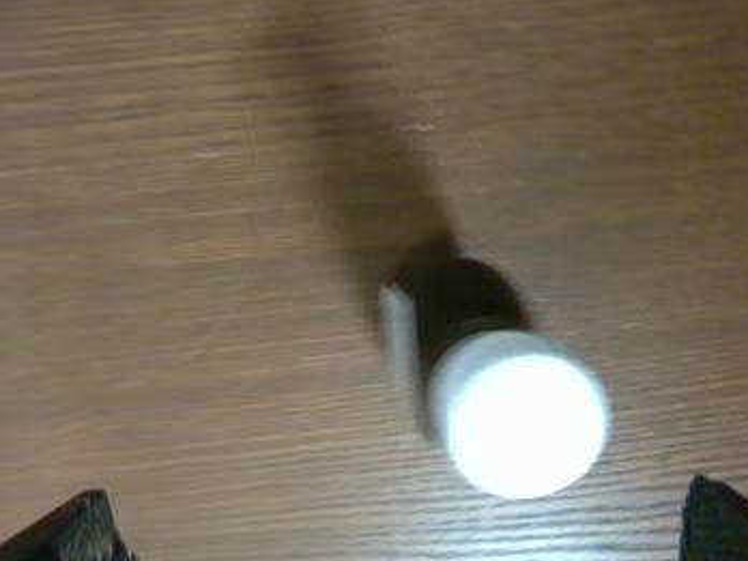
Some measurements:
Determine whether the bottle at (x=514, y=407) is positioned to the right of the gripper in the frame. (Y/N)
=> Y
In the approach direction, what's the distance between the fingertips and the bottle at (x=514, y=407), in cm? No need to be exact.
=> 4 centimetres
